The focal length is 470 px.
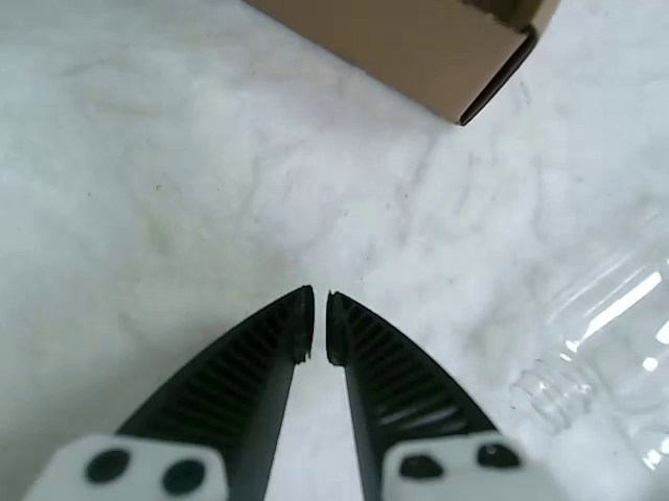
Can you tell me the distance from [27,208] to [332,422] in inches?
4.89

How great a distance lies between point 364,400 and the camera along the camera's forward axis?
3.79 inches

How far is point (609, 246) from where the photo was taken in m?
0.18

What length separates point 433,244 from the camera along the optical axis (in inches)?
6.83

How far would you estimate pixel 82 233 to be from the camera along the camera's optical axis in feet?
0.52

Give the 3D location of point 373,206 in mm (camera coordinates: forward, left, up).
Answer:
(175, -11, 17)

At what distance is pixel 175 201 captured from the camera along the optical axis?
16.5 centimetres

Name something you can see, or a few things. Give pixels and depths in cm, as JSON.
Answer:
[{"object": "cardboard box", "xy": [419, 52], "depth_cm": 15.8}]

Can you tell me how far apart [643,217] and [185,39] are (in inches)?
7.58

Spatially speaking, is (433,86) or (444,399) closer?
(444,399)

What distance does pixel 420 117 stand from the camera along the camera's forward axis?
0.611ft

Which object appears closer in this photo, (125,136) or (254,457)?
(254,457)

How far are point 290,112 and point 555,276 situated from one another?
4.62 inches

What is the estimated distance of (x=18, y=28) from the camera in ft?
0.57

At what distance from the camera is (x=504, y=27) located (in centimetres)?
13.6

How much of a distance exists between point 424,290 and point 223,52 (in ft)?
0.39

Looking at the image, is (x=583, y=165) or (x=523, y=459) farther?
(x=583, y=165)

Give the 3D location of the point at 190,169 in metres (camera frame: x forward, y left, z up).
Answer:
(0.169, 0.055, 0.029)
